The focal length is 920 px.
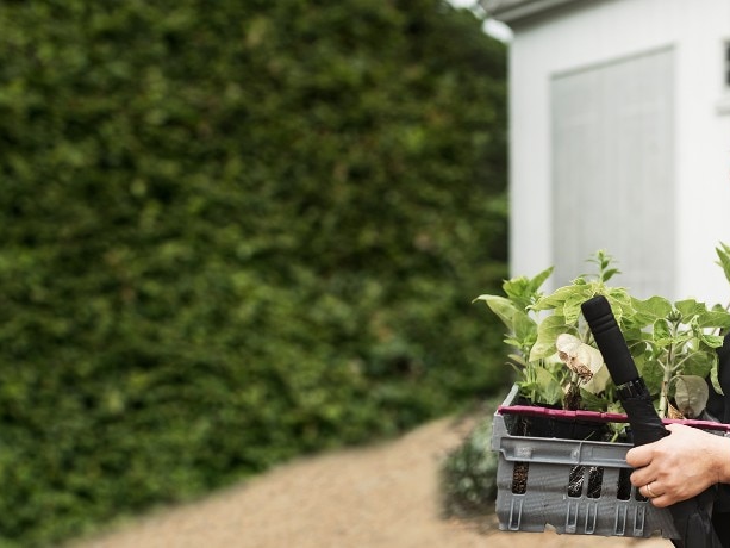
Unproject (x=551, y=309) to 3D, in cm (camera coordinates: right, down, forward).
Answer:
(35, 7, 172)

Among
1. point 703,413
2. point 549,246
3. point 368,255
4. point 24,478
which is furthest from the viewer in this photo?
point 549,246

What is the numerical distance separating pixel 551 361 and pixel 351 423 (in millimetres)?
4851

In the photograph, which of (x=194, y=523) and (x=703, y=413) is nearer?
(x=703, y=413)

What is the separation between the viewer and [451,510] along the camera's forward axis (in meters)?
4.88

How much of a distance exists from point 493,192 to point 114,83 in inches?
122

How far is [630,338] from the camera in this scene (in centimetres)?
168

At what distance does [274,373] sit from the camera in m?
6.18

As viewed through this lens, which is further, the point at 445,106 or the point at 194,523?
the point at 445,106

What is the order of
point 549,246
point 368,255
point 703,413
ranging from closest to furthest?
point 703,413 → point 368,255 → point 549,246

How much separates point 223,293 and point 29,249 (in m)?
1.17

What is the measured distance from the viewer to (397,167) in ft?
21.6

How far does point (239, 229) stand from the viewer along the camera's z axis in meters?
6.01

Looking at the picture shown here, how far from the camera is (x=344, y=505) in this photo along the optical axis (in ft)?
17.8

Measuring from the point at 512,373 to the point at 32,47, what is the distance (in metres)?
3.93

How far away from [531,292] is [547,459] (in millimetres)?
384

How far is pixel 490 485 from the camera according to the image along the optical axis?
4837mm

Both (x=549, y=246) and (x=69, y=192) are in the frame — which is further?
(x=549, y=246)

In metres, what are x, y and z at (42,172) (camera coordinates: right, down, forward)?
(-1.82, -0.58, 5.43)

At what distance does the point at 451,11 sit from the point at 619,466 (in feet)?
19.9

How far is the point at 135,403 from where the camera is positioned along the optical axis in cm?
583

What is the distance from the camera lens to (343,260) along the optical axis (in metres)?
6.51

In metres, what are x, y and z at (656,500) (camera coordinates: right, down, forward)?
(0.46, 0.36, 1.42)
